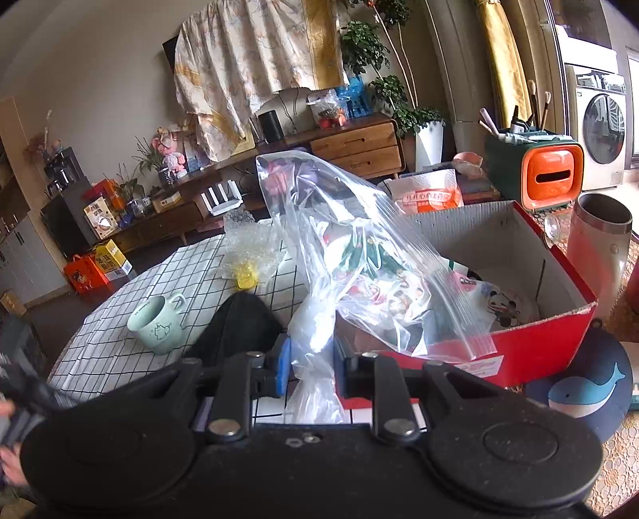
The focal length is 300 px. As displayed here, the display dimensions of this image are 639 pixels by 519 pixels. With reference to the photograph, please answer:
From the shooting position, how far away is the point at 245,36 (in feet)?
4.605

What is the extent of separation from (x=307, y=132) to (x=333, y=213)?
1.826 metres

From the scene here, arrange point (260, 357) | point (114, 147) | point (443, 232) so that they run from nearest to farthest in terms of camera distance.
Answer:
point (260, 357)
point (443, 232)
point (114, 147)

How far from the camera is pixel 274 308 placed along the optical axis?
0.479 m

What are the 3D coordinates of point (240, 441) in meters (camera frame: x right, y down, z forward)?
(-0.015, 0.035, 0.053)

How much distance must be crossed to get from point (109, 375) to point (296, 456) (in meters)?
0.595

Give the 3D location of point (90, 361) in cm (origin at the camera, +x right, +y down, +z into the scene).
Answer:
(-50.4, 20.2, 50.8)

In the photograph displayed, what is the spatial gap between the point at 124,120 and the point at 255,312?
2331 millimetres

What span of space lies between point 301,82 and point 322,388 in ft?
6.133

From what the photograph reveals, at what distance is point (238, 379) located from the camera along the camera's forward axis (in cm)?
7.5

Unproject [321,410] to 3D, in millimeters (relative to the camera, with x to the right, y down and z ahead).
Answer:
(3, 60, 118)

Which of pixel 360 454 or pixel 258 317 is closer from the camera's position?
pixel 360 454

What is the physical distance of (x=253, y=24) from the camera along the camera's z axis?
1326 mm

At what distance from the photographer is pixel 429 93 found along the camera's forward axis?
153.4 centimetres

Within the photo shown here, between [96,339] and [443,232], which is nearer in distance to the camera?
[443,232]

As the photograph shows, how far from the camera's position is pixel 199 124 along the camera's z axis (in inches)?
66.61

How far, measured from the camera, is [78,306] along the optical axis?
1.998 meters

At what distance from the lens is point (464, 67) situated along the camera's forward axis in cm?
120.9

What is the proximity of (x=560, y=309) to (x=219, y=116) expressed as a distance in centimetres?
204.8

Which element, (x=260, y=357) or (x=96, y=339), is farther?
(x=96, y=339)

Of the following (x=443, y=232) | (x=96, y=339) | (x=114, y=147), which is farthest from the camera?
(x=114, y=147)

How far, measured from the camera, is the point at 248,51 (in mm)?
1465

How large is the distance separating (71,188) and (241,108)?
169.6 centimetres
